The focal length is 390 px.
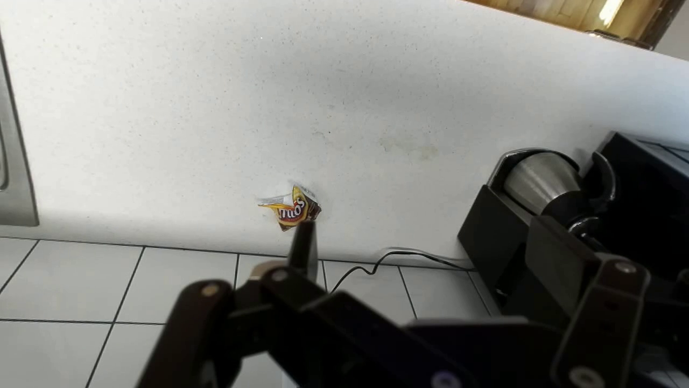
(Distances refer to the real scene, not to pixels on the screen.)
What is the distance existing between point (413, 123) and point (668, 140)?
2.086 feet

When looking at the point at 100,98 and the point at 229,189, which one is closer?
the point at 100,98

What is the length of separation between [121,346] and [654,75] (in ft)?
3.806

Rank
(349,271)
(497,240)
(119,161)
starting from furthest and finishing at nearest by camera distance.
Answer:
1. (349,271)
2. (497,240)
3. (119,161)

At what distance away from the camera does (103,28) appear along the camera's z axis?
0.625 meters

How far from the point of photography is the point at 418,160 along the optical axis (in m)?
0.854

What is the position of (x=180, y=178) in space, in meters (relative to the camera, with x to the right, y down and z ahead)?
(-0.338, -0.023, 0.791)

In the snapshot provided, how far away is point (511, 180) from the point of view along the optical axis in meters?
0.882

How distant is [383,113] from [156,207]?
509 millimetres

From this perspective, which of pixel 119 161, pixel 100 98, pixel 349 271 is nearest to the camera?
pixel 100 98

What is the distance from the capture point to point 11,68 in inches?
25.12

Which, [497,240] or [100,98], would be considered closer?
[100,98]

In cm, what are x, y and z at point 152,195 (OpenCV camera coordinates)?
(-40.2, 1.3, 80.5)

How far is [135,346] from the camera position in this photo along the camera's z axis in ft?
2.232

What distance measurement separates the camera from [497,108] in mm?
812

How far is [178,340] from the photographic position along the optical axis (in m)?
0.088

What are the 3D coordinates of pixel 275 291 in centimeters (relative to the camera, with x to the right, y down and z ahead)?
(-1.9, 2.7, 10.4)

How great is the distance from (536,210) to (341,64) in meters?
0.496

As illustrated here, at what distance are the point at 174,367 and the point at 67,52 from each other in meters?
0.743

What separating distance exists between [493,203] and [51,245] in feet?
3.106

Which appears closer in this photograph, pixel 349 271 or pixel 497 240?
pixel 497 240

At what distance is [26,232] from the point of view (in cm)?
80.9

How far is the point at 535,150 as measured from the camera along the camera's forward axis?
34.58 inches
